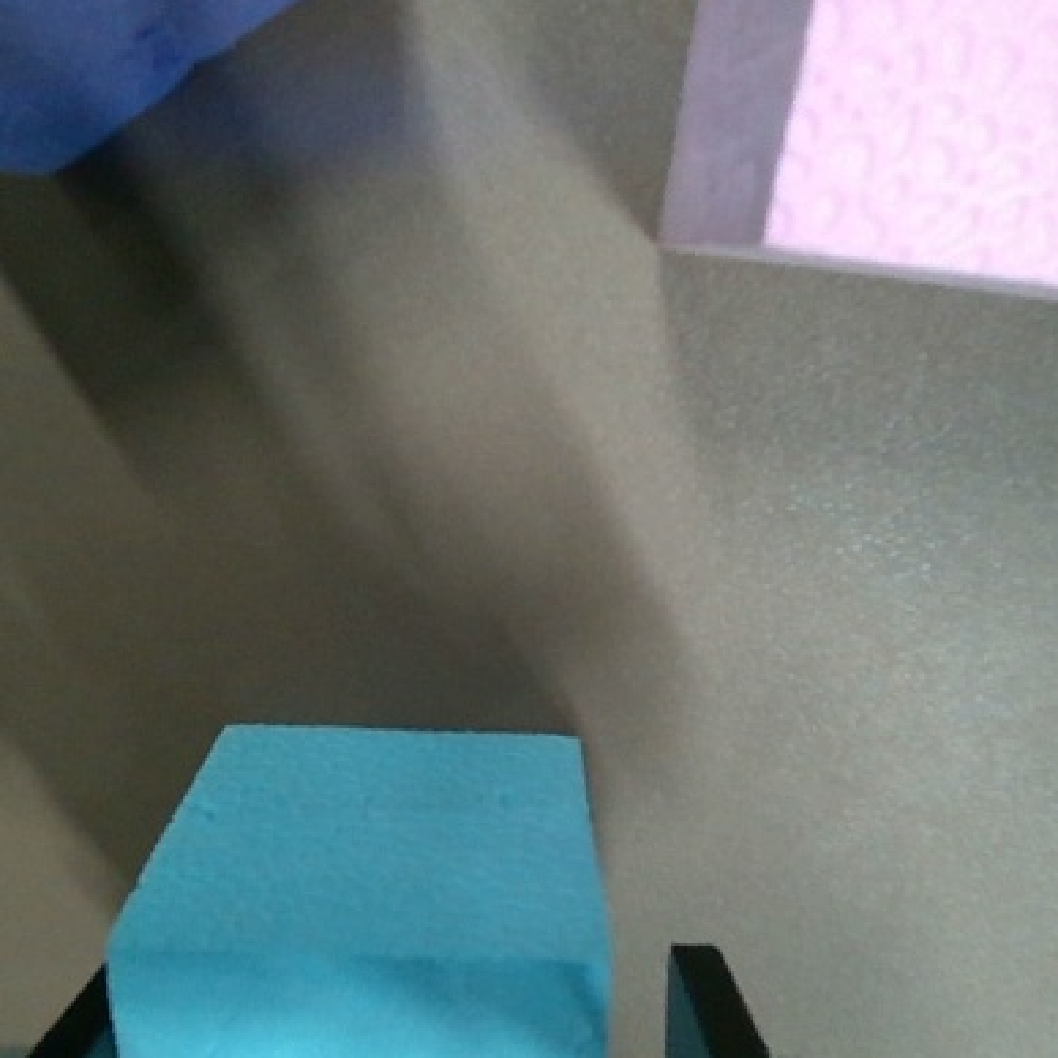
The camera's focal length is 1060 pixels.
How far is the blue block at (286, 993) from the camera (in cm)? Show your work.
Real size ≈ 5.5 cm
Endpoints: (113, 993), (606, 993)
Size in pixels = 606 - 113 = 493 px
Depth = focal length · real size / size in pixels = 1060 · 5.5 / 493 = 11.8 cm
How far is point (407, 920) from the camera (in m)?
0.121
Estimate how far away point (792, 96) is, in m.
0.085
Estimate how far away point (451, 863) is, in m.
0.133
